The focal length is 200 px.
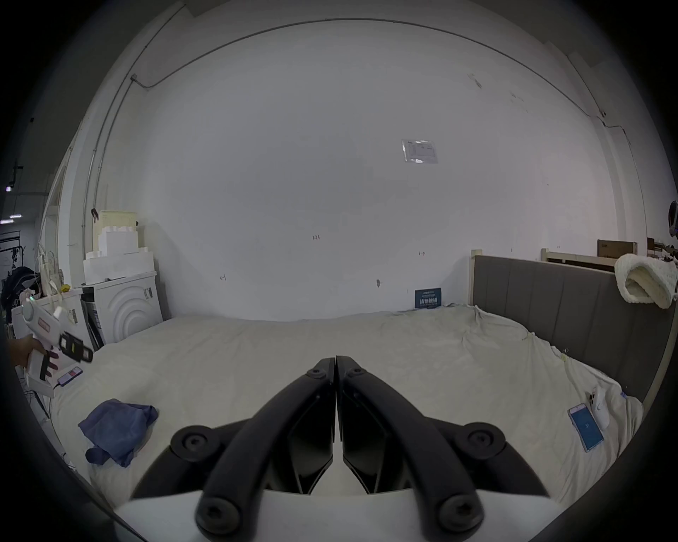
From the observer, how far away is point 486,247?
1095mm

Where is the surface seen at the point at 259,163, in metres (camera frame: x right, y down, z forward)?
(-0.505, -0.681, 1.082)

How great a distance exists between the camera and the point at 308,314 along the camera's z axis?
1.180 meters

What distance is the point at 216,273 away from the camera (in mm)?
1180

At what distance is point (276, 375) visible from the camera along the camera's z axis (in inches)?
22.67

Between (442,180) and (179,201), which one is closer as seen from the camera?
(442,180)

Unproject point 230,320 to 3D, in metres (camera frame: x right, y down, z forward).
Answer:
(-0.683, 0.306, 1.123)

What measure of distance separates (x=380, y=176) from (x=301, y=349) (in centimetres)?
100.0

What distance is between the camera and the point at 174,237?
116.3cm

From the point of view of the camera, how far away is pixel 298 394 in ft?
0.225

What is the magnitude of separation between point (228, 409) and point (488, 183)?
1747mm

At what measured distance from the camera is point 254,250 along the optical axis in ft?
3.779

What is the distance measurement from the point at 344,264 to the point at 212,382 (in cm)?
87.4

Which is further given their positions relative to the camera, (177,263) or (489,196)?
(177,263)

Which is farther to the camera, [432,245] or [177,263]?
[177,263]

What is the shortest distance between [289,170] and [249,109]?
64.4 centimetres

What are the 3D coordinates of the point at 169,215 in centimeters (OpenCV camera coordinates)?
(-130.8, -43.4, 114.2)

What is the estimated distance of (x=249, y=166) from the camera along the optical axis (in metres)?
1.085

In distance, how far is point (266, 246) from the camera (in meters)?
1.146

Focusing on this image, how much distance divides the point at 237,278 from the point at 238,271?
0.050 metres

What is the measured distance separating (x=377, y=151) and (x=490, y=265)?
90.4 cm
